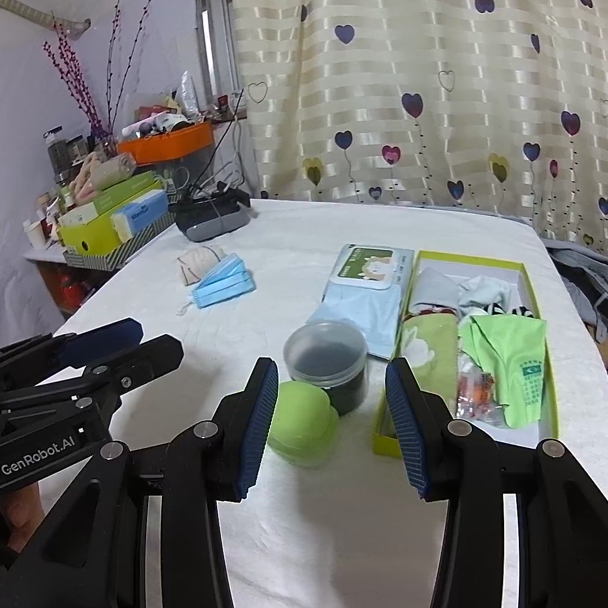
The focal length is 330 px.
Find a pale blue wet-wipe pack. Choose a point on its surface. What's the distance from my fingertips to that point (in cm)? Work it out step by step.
Where the fingertips would meet: pixel (331, 374), depth ≈ 12.9 cm
Pale blue wet-wipe pack: pixel (370, 277), depth ≈ 32.5 cm
Forward = object depth - fingertip depth = 32.5 - 12.9 = 19.6 cm
Right of the fingertips ≈ 4.1 cm
Down from the fingertips ≈ -4.4 cm
Total distance = sqrt(forward^2 + right^2 + down^2) = sqrt(19.6^2 + 4.1^2 + (-4.4)^2) = 20.5 cm
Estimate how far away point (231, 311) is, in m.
0.415
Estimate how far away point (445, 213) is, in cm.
60.1
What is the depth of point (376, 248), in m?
0.392
